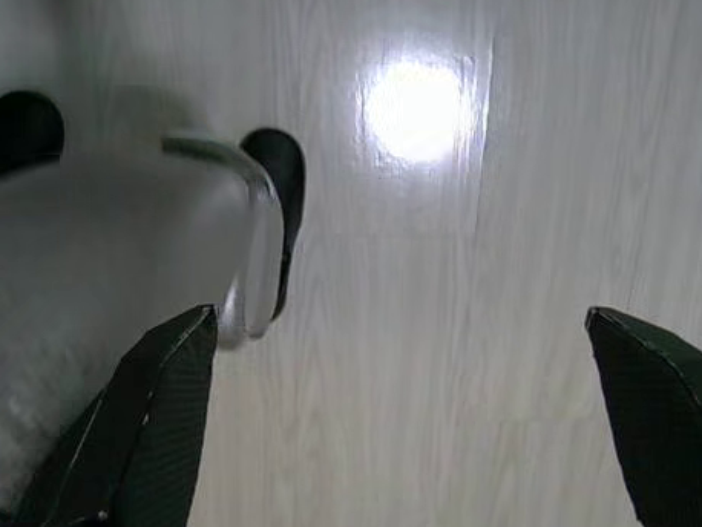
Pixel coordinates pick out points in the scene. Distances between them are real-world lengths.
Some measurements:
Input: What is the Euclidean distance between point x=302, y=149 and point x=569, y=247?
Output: approximately 0.289 meters
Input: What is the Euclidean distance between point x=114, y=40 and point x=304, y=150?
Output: approximately 0.193 meters
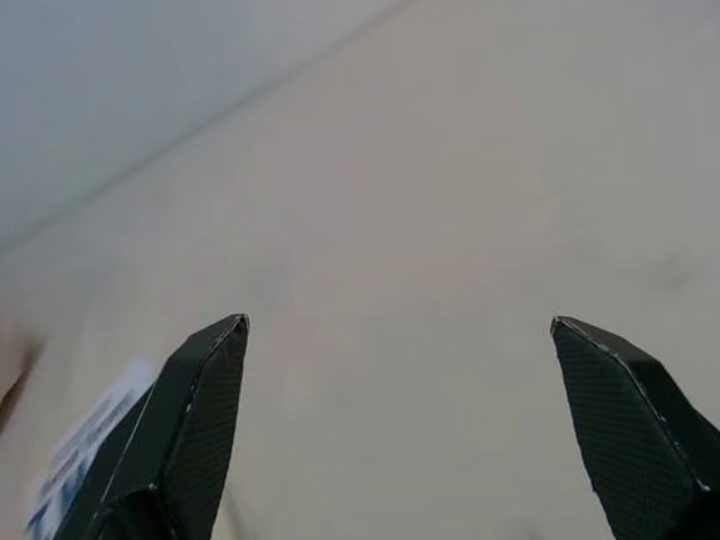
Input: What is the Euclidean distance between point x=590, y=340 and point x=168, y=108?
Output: approximately 0.923 meters
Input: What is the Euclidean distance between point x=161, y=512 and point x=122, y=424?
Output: approximately 0.014 meters
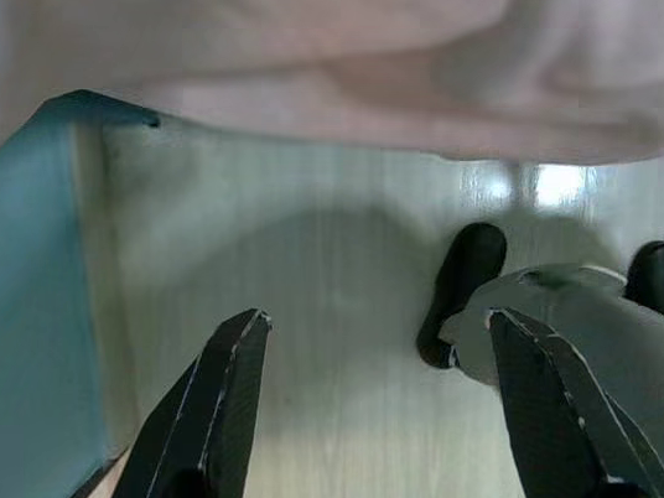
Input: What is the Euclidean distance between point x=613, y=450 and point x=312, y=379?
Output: approximately 0.618 meters
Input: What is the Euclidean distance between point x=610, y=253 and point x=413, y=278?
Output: approximately 0.245 meters
